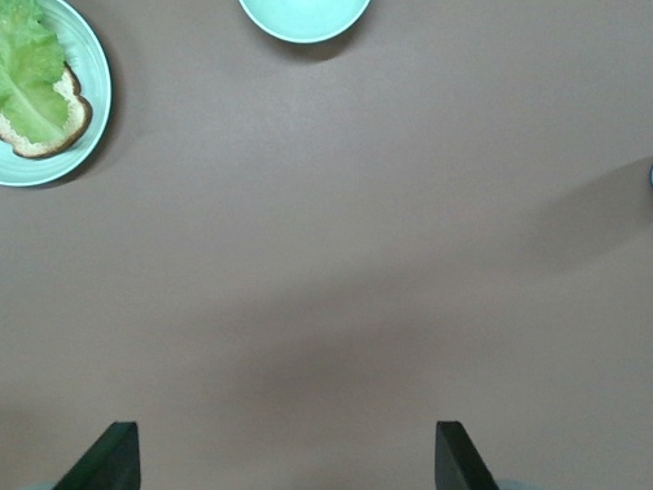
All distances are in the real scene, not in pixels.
I'm wondering how far the point at [288, 392] is from the point at [301, 440].
61 mm

what depth is the point at [332, 171] at
533 mm

The point at [566, 311] is how far from the camera?
561 mm

camera to the point at [40, 206] distance pls
533 mm

depth of the point at [288, 392]
570 mm

What's the camera depth reading for the point at [513, 160]?
534 mm

Work out how far the point at [524, 262] is from the camera's viewpoint.
552 mm

What depth does the camera see the point at [301, 440] at?
579 mm

